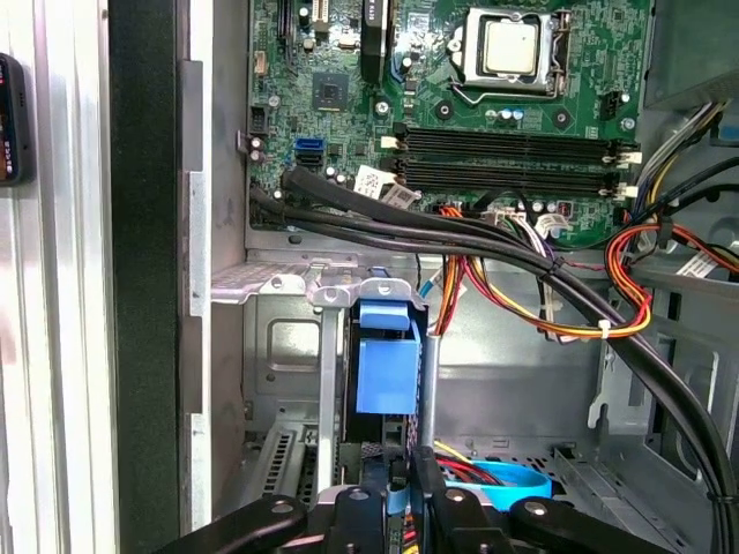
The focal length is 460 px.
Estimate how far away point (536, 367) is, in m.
0.324
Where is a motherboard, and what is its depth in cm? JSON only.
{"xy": [460, 103], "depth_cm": 28.4}
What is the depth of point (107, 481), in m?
0.320
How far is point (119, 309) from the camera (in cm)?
13.4
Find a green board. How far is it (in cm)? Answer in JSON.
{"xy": [609, 28], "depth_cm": 28.3}
